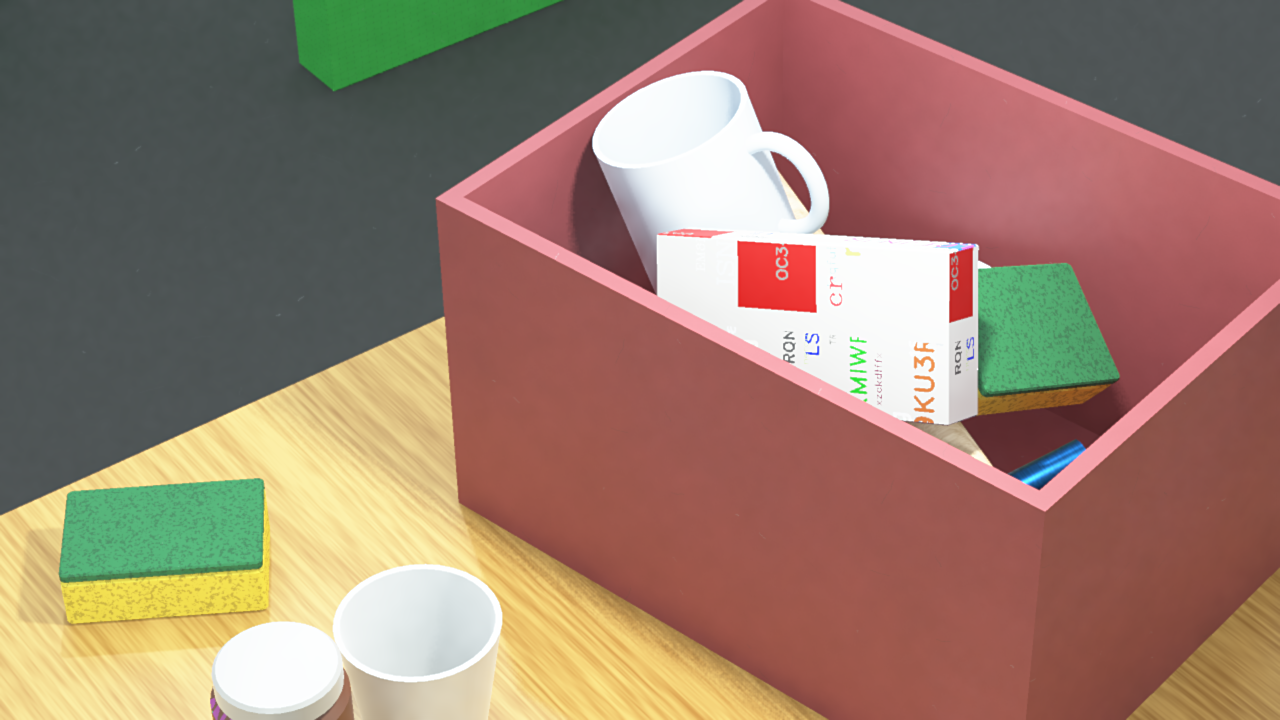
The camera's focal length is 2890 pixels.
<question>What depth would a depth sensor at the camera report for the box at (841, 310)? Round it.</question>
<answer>151 centimeters</answer>
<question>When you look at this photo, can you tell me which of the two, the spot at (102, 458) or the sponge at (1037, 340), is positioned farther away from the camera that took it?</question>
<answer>The spot at (102, 458)</answer>
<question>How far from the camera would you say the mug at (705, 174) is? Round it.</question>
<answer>158 centimeters</answer>
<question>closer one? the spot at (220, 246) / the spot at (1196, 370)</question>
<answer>The spot at (1196, 370)</answer>
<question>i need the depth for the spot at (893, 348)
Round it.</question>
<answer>150 centimeters</answer>
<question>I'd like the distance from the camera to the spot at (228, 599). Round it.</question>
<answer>163 centimeters</answer>
